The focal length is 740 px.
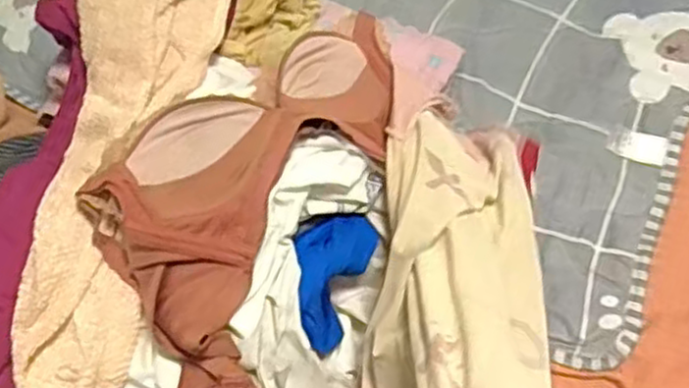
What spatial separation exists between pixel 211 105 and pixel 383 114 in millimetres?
174

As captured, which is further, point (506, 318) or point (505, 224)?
point (505, 224)

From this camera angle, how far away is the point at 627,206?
2.956ft

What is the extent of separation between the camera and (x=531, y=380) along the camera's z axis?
0.528m

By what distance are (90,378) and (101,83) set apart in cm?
31.1

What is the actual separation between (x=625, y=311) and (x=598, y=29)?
1.420 feet

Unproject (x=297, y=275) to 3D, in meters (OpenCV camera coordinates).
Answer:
(-0.042, 0.072, 0.658)

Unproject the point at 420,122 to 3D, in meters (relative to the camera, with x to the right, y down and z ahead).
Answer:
(0.074, -0.071, 0.737)

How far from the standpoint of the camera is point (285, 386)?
655 mm

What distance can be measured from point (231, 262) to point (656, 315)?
49.0 centimetres

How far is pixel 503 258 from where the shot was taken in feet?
2.222

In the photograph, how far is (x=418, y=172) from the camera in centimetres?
68.2

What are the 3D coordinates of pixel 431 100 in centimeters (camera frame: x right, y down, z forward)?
(8.6, -9.4, 75.2)

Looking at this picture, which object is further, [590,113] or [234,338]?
[590,113]

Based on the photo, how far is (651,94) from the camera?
99.4 centimetres

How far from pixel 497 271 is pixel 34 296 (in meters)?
0.403

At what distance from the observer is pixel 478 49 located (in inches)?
41.15

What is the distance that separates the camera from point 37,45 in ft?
3.478

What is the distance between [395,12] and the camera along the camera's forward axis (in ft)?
3.581

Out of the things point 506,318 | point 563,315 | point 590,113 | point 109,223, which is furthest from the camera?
point 590,113

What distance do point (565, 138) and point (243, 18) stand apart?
433mm

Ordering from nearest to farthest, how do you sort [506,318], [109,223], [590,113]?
[506,318], [109,223], [590,113]

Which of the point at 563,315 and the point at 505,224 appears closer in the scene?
the point at 505,224
